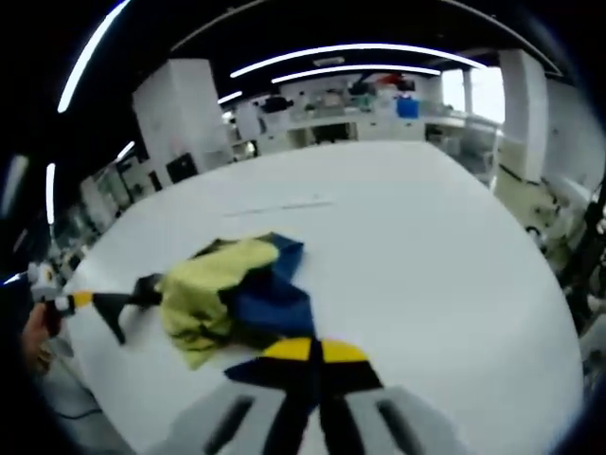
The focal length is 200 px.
(1) How far does the camera sit from the spot at (x=306, y=137)? Roughly is fine.
Solution: 9 feet.
(2) Distance of the spot at (x=300, y=84) from the lens? Roughly is fine.
Solution: 15 feet.
(3) closer one? the spot at (x=437, y=189) / the spot at (x=337, y=139)
Solution: The spot at (x=437, y=189).
(4) Tell me how far into the scene the spot at (x=161, y=156) sits, measured from the camera. Roughly is fine.
Solution: 7 feet.
